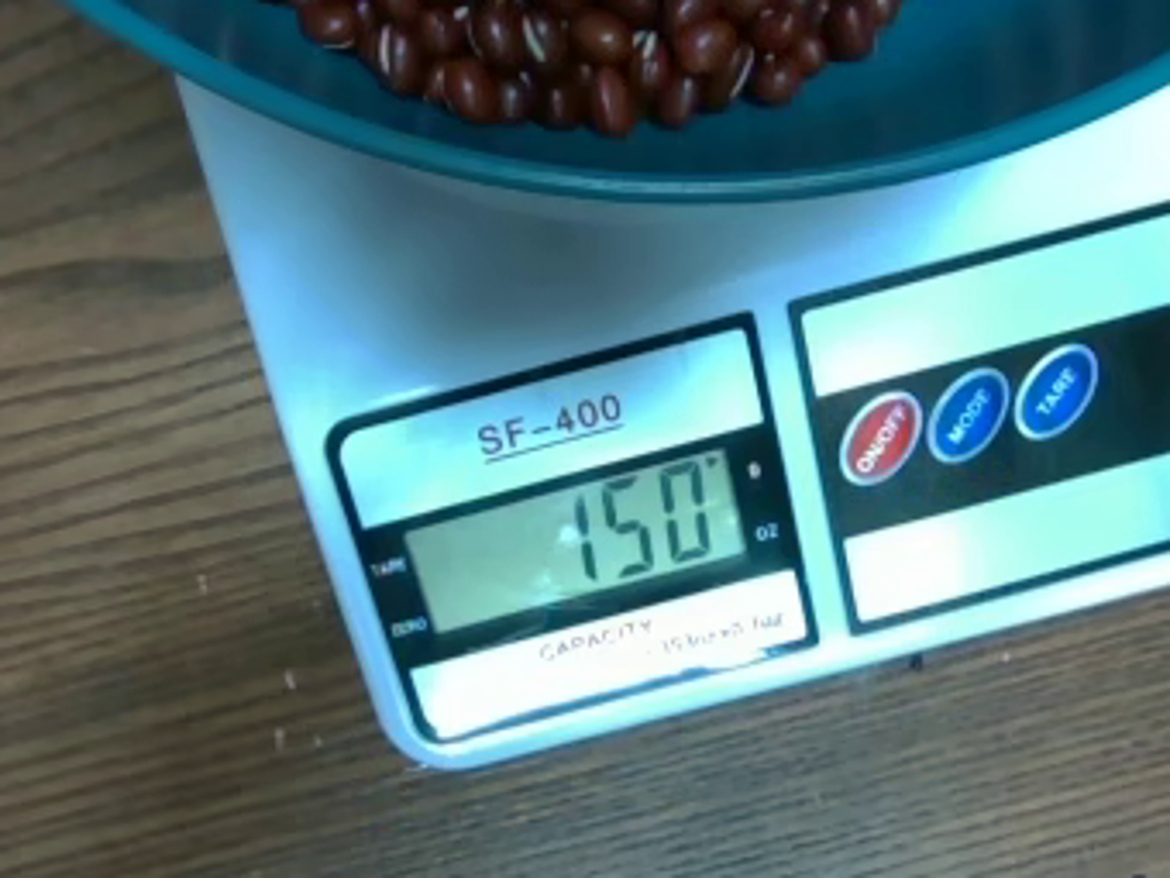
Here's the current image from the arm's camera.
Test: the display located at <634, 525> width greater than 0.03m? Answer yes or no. No.
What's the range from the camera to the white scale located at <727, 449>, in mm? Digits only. 176
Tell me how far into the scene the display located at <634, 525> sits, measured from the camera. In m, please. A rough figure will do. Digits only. 0.18
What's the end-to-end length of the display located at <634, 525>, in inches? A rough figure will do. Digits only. 2
